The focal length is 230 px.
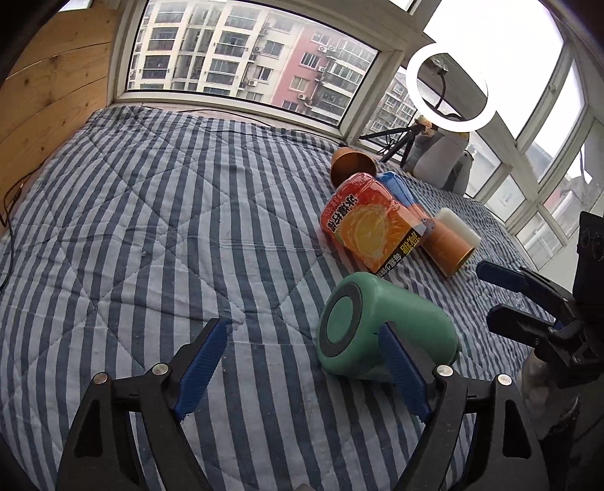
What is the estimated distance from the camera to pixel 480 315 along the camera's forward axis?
0.307 metres

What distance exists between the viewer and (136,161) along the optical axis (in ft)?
0.738

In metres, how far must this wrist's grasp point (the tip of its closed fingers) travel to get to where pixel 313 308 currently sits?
0.071

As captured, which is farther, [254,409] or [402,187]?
[402,187]

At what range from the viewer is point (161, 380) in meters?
0.061

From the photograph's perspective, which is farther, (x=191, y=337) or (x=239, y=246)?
(x=239, y=246)

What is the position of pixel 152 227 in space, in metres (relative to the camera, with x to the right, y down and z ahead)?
(-0.138, -0.028, 0.182)

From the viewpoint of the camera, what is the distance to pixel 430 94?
0.456 metres

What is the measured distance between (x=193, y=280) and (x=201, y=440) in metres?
0.120

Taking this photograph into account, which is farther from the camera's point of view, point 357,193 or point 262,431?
point 357,193

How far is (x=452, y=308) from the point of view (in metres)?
0.283

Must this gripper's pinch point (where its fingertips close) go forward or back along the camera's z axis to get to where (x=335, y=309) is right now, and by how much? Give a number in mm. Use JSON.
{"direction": "forward", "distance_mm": 29}

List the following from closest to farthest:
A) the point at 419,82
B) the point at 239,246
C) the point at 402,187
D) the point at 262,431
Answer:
1. the point at 262,431
2. the point at 239,246
3. the point at 402,187
4. the point at 419,82

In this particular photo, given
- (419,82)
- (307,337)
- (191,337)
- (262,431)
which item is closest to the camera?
(262,431)

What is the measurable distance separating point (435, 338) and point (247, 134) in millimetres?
415

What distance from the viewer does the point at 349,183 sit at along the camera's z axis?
0.225 metres

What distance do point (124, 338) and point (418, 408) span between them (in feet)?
0.562

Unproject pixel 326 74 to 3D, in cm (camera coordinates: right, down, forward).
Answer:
(6.3, -49.2, 48.4)

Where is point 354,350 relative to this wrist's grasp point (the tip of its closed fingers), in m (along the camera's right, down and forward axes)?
(0.031, 0.020, -0.003)

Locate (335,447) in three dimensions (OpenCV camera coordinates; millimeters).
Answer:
(24, 136, 125)

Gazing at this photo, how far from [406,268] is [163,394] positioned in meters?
0.302

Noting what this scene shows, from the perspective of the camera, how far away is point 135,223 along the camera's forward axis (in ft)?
0.576

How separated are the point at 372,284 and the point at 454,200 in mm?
748

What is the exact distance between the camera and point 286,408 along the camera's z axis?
135mm

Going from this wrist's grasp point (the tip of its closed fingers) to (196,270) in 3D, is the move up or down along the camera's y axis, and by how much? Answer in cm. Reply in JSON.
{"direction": "up", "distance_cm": 2.4}

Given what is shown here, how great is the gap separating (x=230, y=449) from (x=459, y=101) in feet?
2.938

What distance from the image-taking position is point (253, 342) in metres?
0.159
